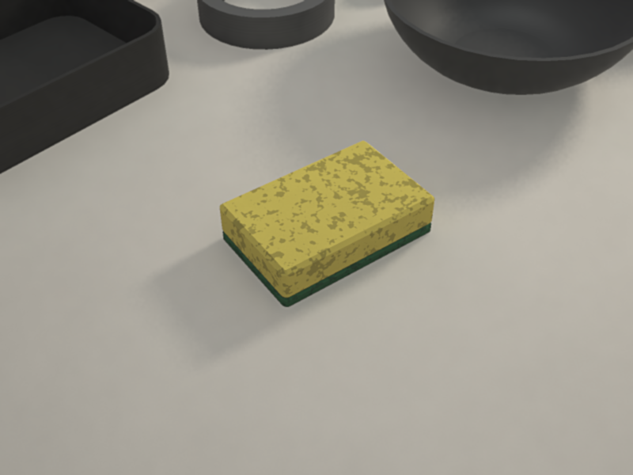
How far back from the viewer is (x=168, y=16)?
0.571m

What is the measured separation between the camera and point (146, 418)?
331mm

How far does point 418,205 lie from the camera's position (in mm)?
390

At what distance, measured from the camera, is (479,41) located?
53.7 cm

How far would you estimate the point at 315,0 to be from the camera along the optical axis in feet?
1.764

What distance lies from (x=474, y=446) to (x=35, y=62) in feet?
1.235

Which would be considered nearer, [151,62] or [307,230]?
[307,230]

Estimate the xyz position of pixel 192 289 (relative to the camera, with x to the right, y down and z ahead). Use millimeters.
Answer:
(-60, 25, 383)

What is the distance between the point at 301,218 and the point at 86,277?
109 mm

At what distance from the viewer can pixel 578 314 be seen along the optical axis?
0.370 meters

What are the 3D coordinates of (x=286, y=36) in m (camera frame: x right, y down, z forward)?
(-0.020, -0.135, 0.534)

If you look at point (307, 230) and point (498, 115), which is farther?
point (498, 115)

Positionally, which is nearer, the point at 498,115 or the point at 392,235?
the point at 392,235

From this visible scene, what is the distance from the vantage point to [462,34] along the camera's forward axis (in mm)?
543

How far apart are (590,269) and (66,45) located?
367mm

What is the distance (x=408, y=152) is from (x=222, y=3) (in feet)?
0.580

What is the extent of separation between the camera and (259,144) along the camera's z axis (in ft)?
1.521
